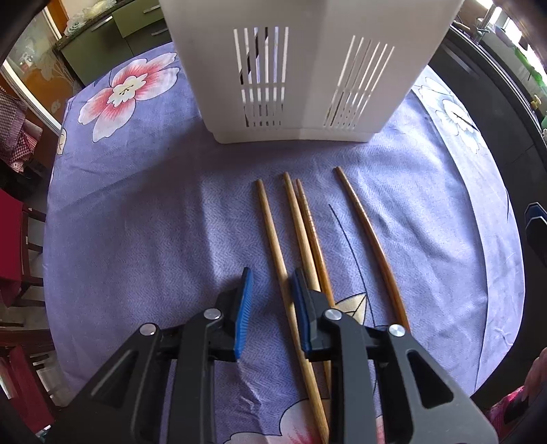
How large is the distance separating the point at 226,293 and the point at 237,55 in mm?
116

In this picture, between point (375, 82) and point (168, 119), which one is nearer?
point (375, 82)

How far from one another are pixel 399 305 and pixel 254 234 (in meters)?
0.11

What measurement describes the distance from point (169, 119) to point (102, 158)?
0.08 metres

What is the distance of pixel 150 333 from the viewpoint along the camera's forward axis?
0.06 metres

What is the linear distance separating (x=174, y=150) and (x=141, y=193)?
44 millimetres

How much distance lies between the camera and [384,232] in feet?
0.45

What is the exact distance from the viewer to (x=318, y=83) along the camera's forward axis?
94 millimetres

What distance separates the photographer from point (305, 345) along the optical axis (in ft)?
0.22

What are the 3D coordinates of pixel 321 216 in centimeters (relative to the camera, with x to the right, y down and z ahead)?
(3.3, -0.5, 13.8)

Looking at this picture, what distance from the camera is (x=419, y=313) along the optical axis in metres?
0.12

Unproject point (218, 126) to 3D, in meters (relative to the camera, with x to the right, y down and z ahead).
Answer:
(-0.036, -0.067, 0.130)

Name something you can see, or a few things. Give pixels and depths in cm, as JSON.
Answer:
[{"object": "white slotted utensil holder", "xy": [290, 79], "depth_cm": 9.1}, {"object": "purple flowered cloth", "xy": [136, 222], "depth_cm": 13.6}]

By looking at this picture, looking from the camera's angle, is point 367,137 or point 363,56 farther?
point 367,137

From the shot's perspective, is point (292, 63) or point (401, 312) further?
point (401, 312)

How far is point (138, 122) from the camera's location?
16.2cm

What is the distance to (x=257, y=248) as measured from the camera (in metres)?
0.13

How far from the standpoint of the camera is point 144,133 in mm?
158
